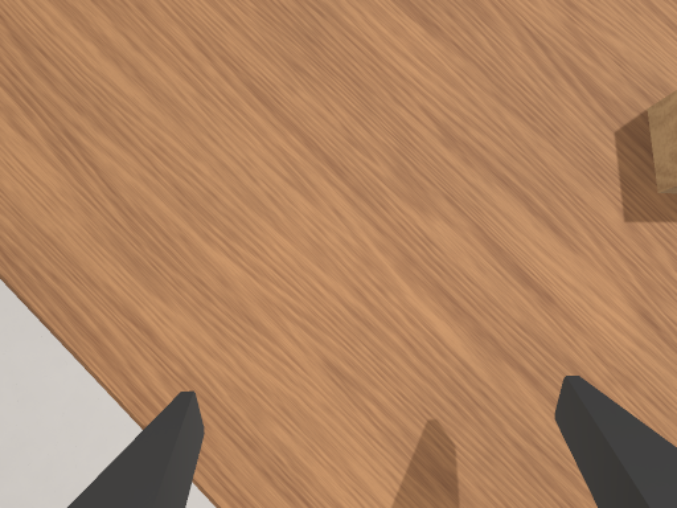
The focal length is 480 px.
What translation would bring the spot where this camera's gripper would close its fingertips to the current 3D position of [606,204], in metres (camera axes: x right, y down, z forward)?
(0.105, -0.066, 0.066)

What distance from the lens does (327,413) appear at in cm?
18.5

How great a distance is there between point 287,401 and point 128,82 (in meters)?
0.146

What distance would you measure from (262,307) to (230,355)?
0.022 meters

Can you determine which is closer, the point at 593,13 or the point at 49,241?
the point at 49,241

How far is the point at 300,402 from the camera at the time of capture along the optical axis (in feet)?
0.608

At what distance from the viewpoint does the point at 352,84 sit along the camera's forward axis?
20.9cm

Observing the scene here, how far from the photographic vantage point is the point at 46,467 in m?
1.030

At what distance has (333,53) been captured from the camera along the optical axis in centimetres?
21.1

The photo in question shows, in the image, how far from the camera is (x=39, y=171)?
0.628ft

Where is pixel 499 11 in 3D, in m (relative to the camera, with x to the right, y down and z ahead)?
(0.074, -0.112, 0.222)

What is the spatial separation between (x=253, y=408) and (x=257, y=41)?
153 millimetres

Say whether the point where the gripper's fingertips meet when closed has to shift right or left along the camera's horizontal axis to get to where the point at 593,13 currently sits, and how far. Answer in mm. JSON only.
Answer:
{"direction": "right", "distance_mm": 107}

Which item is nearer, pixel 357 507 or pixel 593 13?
pixel 357 507

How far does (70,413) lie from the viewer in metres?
1.052

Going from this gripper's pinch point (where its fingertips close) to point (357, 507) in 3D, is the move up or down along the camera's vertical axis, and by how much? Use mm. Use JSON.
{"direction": "down", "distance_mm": 50}

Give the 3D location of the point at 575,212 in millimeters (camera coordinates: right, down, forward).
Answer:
(103, -18, 208)

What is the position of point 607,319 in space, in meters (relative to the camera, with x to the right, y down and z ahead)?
(0.113, 0.027, 0.201)

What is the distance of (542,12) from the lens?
0.733 feet

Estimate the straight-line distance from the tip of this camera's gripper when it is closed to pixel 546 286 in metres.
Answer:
0.099

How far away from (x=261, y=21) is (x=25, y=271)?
141 mm

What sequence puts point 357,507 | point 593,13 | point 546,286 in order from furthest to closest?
point 593,13 → point 546,286 → point 357,507

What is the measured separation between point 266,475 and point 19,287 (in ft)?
0.387

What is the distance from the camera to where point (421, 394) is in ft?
0.622

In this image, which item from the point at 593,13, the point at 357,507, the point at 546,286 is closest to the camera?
the point at 357,507

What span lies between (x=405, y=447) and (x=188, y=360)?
90 mm
